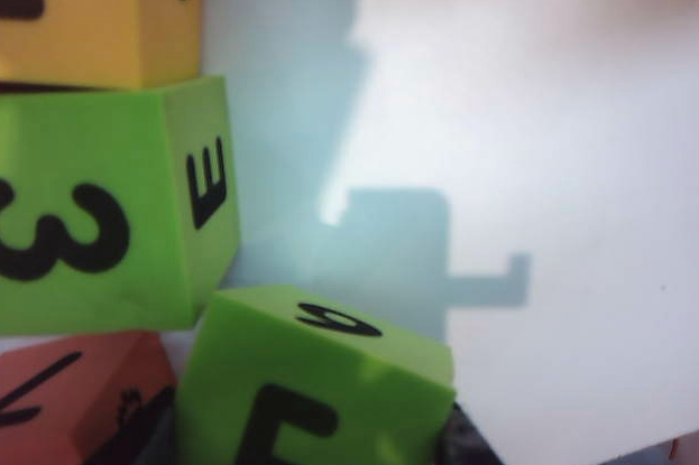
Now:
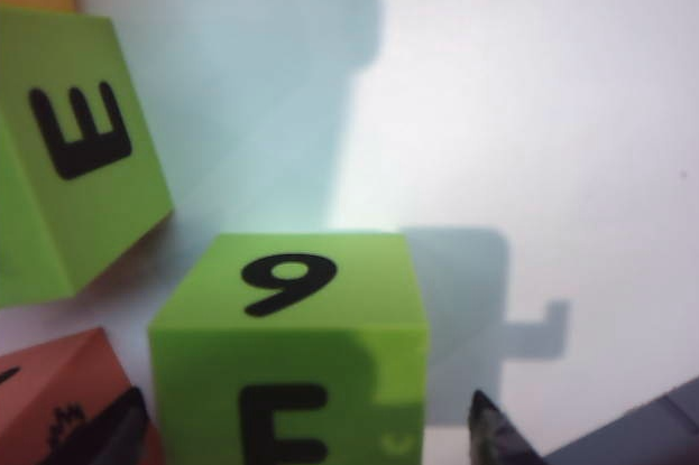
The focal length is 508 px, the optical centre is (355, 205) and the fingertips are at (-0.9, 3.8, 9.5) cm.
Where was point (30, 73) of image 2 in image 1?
[187, 140]
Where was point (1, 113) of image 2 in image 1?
[174, 177]
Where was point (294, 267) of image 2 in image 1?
[344, 319]
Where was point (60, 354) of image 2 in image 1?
[123, 344]
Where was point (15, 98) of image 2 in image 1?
[179, 164]
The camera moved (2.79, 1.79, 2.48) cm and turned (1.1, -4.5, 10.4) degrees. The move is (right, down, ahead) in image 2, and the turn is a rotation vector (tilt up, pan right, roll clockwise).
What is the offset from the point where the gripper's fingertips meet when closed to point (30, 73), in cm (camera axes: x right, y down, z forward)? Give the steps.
Same point in image 1: (187, 140)
Lens distortion: small
Without the rotation = (187, 140) rotated by (-1.1, 4.5, -10.4) degrees = (222, 178)
Shift in x = 222 - 30 = 192 px
Pixels from centre = 222 - 355 = -133 px
Depth = (focal length * move right - pixels from centre * move ahead) / shift = (508 * 2.79 - (-133) * 2.48) / 192 = (1417.32 - (-329.84)) / 192 = 1747.16 / 192 = 9.1 cm
Right of the camera = (x - centre x) * depth / focal length = (30 - 355) * 9.1 / 508 = -5.8 cm
Down from the camera = (y - centre y) * depth / focal length = (73 - 205) * 9.1 / 508 = -2.4 cm
From the fingertips = (right, down, depth) - fingertips = (-5.8, -2.4, 9.1) - (-0.9, 3.8, 9.5) = (-4.9, -6.2, -0.4) cm
Between the fingers? no
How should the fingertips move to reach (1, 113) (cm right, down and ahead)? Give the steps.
Same point in image 1: (174, 177)
Lens distortion: small
Without the rotation = (174, 177) rotated by (-1.1, 4.5, -10.4) degrees = (217, 216)
Shift in x = 217 - 1 = 216 px
Pixels from centre = 217 - 355 = -138 px
Depth = (focal length * move right - pixels from centre * move ahead) / shift = (508 * 2.79 - (-138) * 2.48) / 216 = (1417.32 - (-342.24)) / 216 = 1759.56 / 216 = 8.1 cm
Right of the camera = (x - centre x) * depth / focal length = (1 - 355) * 8.1 / 508 = -5.6 cm
Down from the camera = (y - centre y) * depth / focal length = (113 - 205) * 8.1 / 508 = -1.5 cm
From the fingertips = (right, down, depth) - fingertips = (-5.6, -1.5, 8.1) - (-0.9, 3.8, 9.5) = (-4.7, -5.3, -1.4) cm
Between the fingers? no
